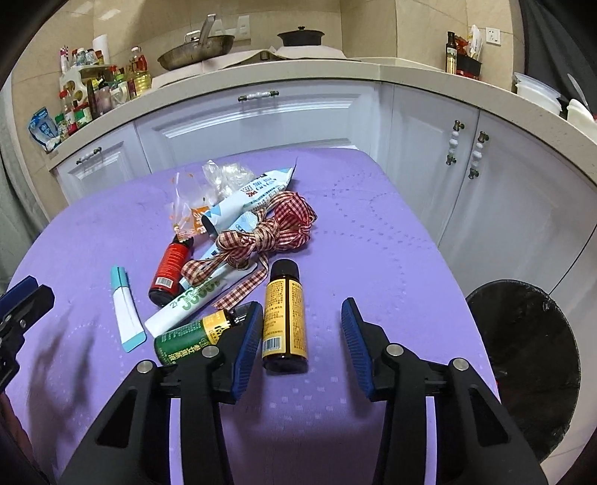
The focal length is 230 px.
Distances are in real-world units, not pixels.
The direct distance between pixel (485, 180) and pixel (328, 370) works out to 52.3 cm.
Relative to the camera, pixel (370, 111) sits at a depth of 66.3 cm.
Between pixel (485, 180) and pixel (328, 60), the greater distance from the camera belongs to pixel (328, 60).
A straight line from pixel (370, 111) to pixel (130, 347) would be 85.7 cm long.
